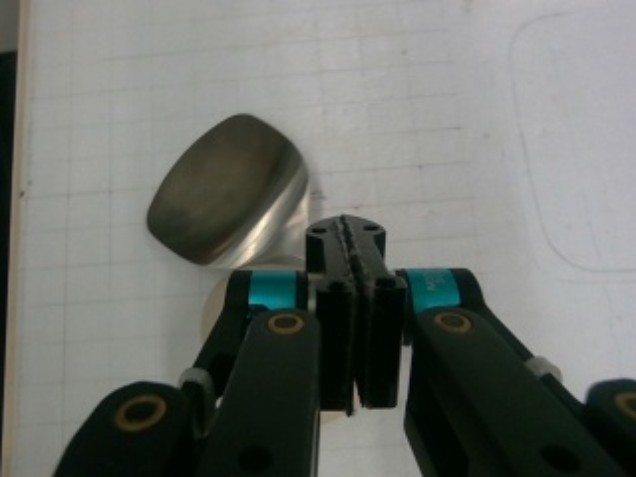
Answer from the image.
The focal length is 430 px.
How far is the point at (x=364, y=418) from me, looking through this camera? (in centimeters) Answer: Around 21.0 centimeters.
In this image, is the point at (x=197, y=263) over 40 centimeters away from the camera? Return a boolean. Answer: false
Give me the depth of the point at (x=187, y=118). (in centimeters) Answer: The camera is 23.6 centimeters from the point at (x=187, y=118).
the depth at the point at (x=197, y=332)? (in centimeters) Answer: Its depth is about 21.6 centimeters.
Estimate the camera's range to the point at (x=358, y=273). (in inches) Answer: The depth is 3.1 inches.
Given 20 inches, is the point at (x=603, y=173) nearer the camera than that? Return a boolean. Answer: true
